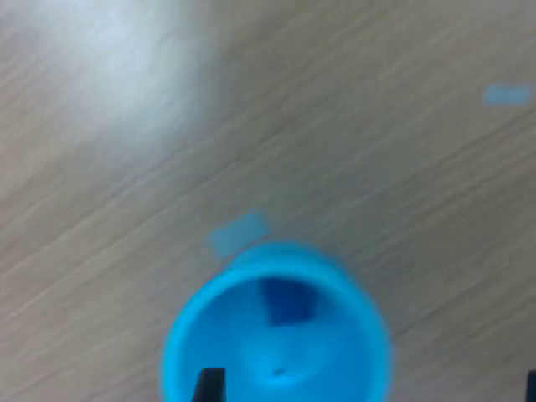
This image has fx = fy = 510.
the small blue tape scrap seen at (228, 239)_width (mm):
17
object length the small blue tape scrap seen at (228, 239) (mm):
35
